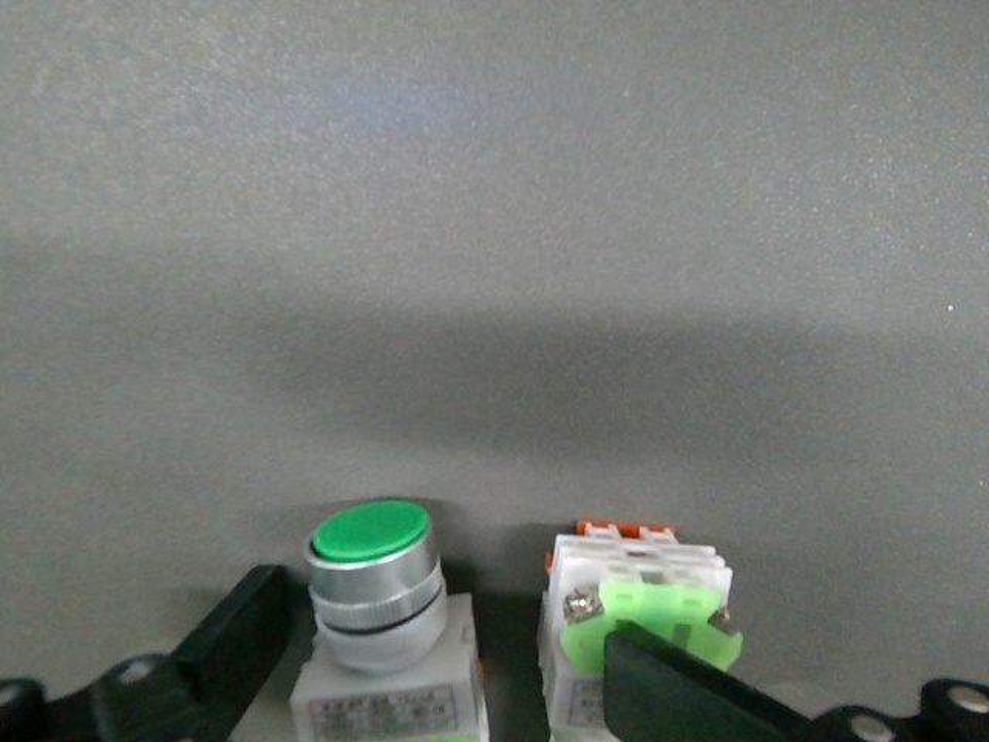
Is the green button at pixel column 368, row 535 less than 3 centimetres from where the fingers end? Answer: no
